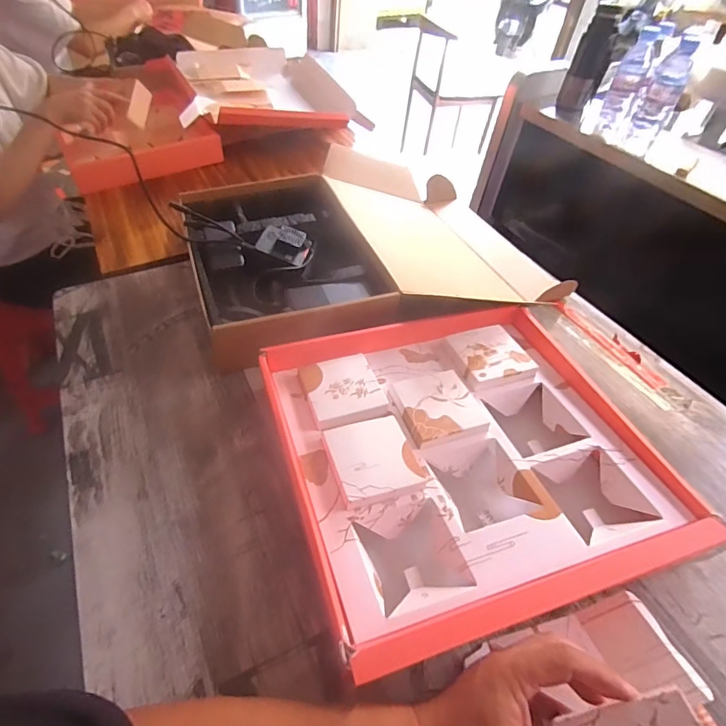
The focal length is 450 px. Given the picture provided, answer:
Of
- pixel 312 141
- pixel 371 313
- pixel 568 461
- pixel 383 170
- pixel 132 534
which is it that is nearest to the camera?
pixel 132 534

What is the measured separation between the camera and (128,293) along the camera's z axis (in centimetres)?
69.8

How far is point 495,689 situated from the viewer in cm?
32.6

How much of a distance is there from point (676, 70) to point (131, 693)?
4.366 feet

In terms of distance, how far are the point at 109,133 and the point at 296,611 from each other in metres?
1.051

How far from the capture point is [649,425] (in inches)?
24.04

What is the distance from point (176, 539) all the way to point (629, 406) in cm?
57.8

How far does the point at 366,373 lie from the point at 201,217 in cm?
39.7

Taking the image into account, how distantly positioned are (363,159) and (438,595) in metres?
0.795

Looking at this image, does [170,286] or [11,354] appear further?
[11,354]

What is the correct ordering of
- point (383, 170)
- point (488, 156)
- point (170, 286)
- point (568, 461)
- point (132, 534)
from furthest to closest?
point (488, 156) → point (383, 170) → point (170, 286) → point (568, 461) → point (132, 534)

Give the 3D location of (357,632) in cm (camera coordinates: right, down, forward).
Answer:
(-0.7, 22.3, 38.0)

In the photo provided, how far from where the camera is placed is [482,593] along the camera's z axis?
0.409 meters

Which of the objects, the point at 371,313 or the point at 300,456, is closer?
the point at 300,456

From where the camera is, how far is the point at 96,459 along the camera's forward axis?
19.44 inches

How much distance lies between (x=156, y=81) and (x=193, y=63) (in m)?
0.120

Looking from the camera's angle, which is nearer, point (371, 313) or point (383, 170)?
point (371, 313)

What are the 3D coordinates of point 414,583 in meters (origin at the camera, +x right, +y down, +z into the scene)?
(0.045, 0.205, 0.433)

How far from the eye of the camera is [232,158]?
1.048 meters

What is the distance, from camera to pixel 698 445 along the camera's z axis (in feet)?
1.960

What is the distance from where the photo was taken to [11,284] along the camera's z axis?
109.8 centimetres

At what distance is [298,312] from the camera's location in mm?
579

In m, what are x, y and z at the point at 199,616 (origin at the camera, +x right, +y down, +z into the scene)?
(-0.153, 0.233, 0.405)
